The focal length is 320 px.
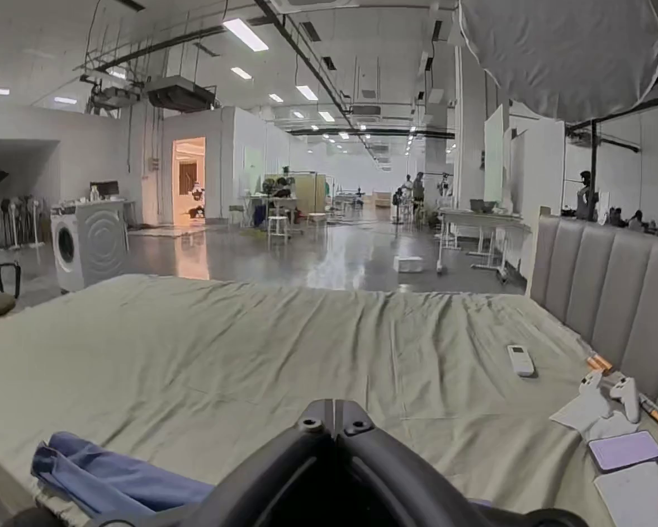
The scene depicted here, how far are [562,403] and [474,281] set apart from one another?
2.90 m

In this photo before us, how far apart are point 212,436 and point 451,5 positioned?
22.731ft

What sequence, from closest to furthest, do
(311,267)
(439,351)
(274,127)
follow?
1. (439,351)
2. (311,267)
3. (274,127)

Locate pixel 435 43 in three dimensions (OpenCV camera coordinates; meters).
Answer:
(2.311, -4.837, 5.628)

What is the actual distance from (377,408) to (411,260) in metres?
3.08

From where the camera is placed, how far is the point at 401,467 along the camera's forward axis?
67mm

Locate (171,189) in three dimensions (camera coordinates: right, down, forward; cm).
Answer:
(-380.5, -178.5, 697.3)

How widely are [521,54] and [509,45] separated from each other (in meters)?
0.06

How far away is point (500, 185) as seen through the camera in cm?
358.2

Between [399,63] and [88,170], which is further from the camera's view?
[399,63]

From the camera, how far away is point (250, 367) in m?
0.68

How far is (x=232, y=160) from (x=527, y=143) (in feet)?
19.33

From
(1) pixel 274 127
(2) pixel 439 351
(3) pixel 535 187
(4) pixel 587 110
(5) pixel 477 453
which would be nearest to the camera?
(5) pixel 477 453

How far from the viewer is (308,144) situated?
751.4 cm

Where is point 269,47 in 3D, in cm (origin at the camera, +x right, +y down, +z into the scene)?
(-102.7, -369.5, 457.1)

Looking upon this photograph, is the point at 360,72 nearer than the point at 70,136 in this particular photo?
No

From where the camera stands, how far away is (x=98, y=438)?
0.39m

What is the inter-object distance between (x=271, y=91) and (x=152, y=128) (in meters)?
3.14

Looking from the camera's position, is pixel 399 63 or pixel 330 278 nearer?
pixel 330 278

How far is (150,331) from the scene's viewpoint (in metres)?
0.81

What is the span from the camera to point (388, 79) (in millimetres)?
7036

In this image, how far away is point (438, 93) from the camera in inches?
253.48

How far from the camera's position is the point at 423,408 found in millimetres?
544
